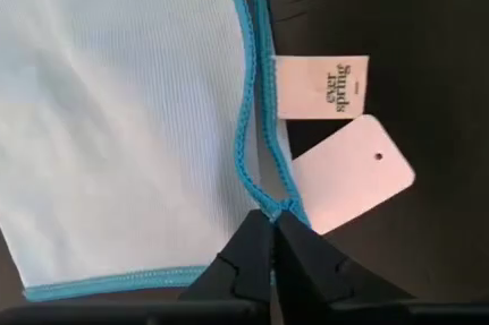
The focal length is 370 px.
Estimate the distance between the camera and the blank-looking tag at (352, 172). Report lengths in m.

0.151 m

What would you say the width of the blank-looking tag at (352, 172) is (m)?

0.043 m

